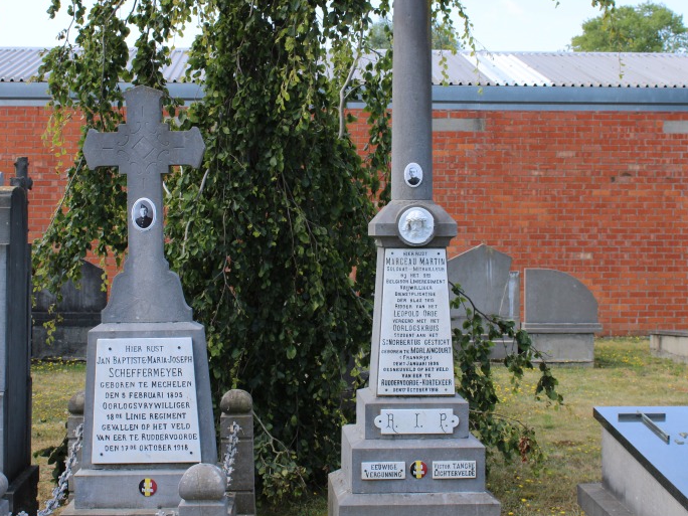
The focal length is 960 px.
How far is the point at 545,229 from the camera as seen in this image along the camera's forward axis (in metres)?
15.9

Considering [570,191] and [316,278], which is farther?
[570,191]

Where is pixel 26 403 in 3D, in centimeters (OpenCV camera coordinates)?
(-196, 90, 587)

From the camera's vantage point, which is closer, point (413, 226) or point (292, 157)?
point (413, 226)

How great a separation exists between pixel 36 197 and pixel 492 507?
12067 millimetres

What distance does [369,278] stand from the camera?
7009 mm

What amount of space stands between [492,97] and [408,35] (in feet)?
34.6

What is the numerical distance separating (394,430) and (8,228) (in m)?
2.51

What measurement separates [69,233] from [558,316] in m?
8.42

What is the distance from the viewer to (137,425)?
5.00m

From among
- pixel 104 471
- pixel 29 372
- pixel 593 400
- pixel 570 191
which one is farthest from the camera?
pixel 570 191

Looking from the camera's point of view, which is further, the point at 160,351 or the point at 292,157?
the point at 292,157

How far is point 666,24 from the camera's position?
52553 millimetres

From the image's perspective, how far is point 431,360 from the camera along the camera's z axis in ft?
17.6

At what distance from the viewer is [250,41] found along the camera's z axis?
6.60 m

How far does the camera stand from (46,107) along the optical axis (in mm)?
6571

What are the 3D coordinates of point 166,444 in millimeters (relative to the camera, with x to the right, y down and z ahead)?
(-927, 971, 4990)

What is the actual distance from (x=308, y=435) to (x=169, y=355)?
199 cm

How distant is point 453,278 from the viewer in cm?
1297

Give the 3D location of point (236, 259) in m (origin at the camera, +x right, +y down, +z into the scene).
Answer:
(-0.71, 0.01, 6.36)

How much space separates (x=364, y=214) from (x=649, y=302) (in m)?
10.5

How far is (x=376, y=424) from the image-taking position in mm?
5261

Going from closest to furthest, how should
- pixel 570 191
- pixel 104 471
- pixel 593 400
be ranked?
pixel 104 471 < pixel 593 400 < pixel 570 191
